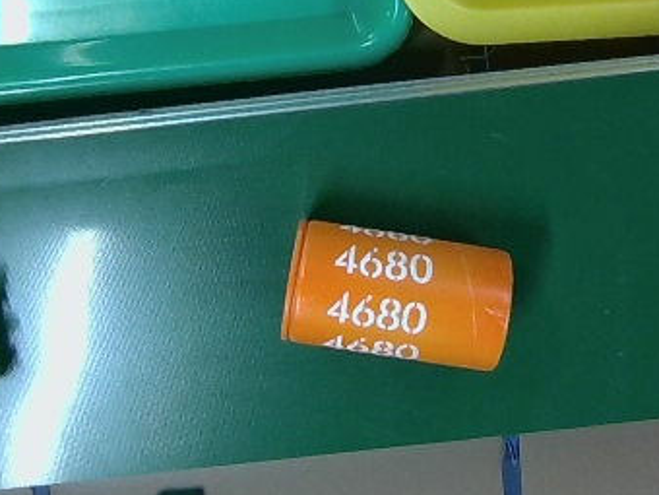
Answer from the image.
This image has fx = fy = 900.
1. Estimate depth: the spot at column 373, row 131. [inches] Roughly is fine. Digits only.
13
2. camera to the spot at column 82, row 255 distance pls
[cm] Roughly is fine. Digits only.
36
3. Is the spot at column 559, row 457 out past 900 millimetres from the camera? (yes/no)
no
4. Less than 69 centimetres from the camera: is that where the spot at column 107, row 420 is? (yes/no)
yes
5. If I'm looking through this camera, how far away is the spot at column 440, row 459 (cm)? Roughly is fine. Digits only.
47
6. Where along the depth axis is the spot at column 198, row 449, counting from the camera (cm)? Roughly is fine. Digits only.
39
